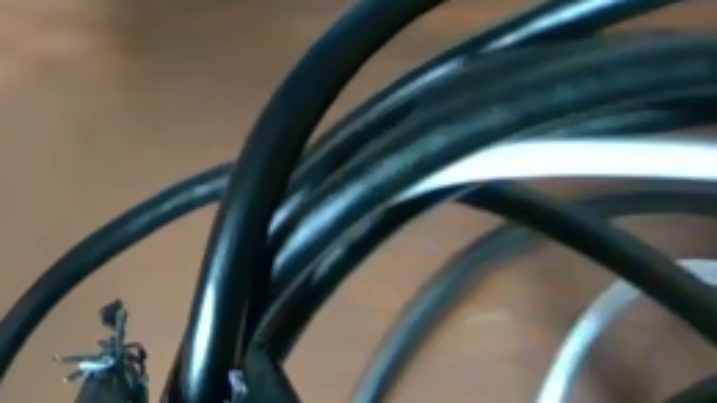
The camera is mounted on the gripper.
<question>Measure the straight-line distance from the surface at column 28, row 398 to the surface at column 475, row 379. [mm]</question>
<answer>164</answer>
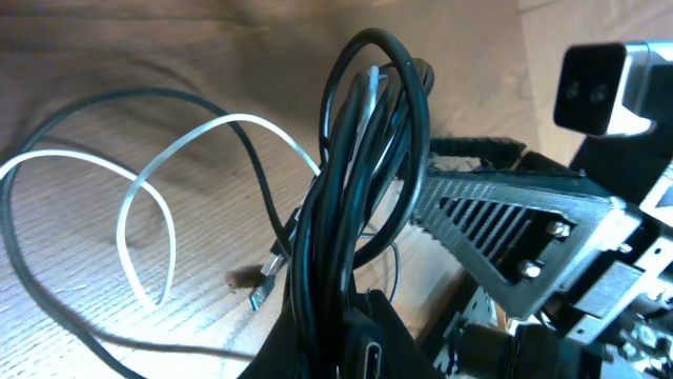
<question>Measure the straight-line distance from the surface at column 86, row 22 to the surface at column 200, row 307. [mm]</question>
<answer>184</answer>
